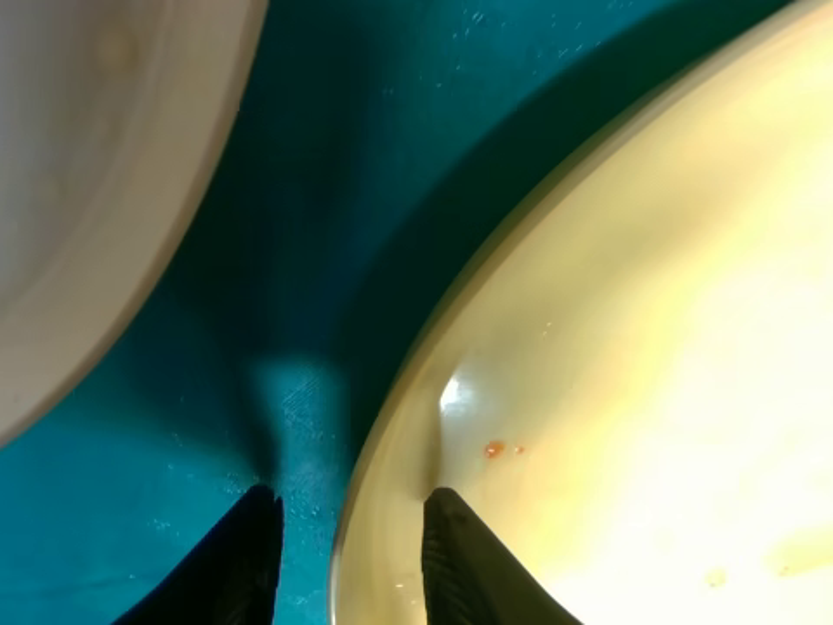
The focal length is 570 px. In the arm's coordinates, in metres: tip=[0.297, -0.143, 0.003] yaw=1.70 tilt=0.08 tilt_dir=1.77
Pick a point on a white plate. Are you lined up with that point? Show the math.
White plate: pixel (13, 122)
Spot straight below the gripper: (348, 504)
Offset right in the picture ≈ -0.042 m
Offset up in the picture ≈ 0.063 m
Picture right, in the arm's axes = (cos(yaw), sin(yaw)) = (cos(1.70), sin(1.70)) = (-0.129, 0.992)
Picture up, in the arm's axes = (-sin(yaw), cos(yaw)) = (-0.992, -0.129)
Move = offset right × picture right + offset up × picture up = -0.042 × (-0.129, 0.992) + 0.063 × (-0.992, -0.129) = (-0.057, -0.050) m
Goal = tip + move = (0.297, -0.143) + (-0.057, -0.050) = (0.240, -0.193) m
Distance to move = √((-0.057)² + (-0.050)²) = 0.076 m
Lined up (within 0.02 m)? 0.076 ≥ 0.02, so no
